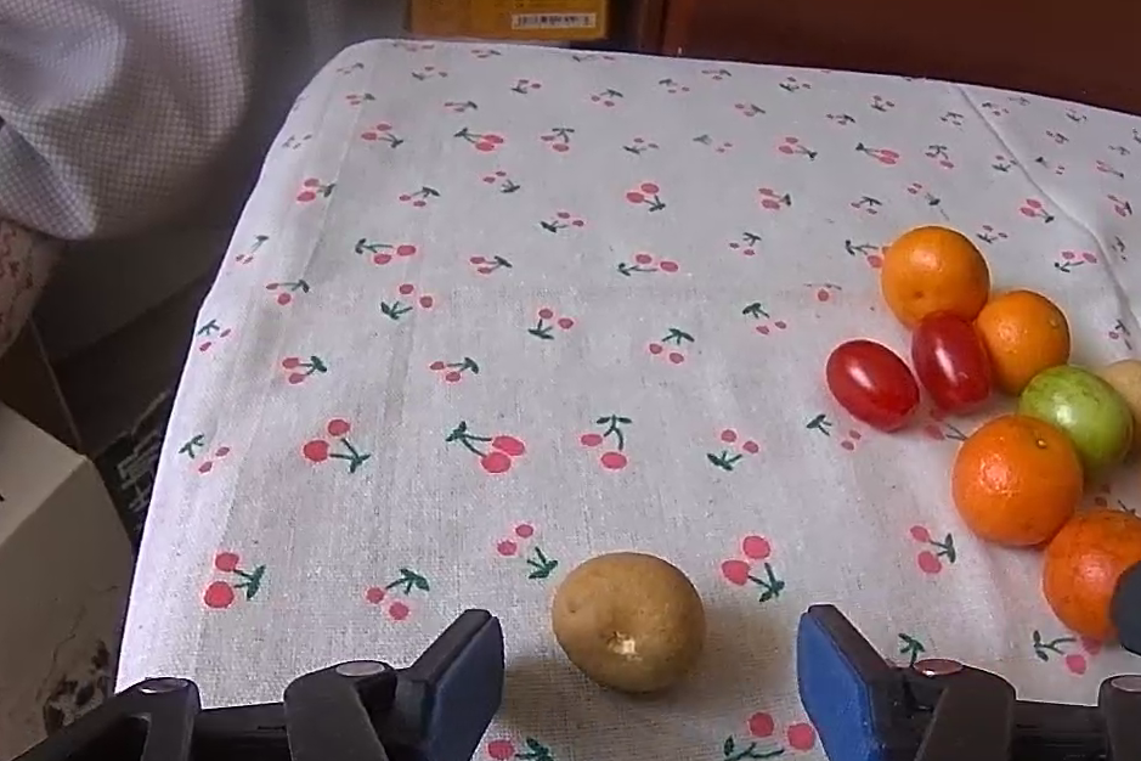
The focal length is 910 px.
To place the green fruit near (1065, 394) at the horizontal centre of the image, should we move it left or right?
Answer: left
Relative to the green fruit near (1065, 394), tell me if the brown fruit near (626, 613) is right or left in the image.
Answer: left
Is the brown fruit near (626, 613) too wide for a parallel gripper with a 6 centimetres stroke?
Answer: No
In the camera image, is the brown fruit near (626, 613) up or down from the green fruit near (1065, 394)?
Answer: down
